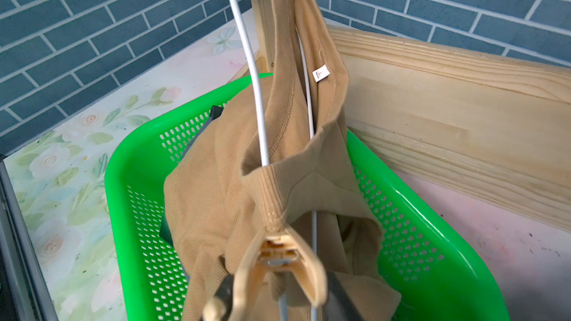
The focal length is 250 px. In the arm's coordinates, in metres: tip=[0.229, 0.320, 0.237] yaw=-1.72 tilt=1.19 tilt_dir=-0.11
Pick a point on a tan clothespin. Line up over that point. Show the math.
Tan clothespin: pixel (266, 256)
Where the gripper would land: (274, 283)
Gap right in the image ≈ -0.003 m
Gap up in the image ≈ 0.009 m
Image right, in the arm's axes = (cos(yaw), sin(yaw)) = (cos(-1.72), sin(-1.72)) = (-0.149, -0.989)
Image up, in the arm's axes = (-sin(yaw), cos(yaw)) = (0.989, -0.149)
Move = gap right × image right + gap up × image up = -0.003 × (-0.149, -0.989) + 0.009 × (0.989, -0.149) = (0.009, 0.002) m
Target = tip + move = (0.229, 0.320) + (0.009, 0.002) = (0.238, 0.322) m
Distance to move = √(0.009² + 0.002²) = 0.009 m
Lined up before moving (within 0.02 m)? 0.009 < 0.02, so yes
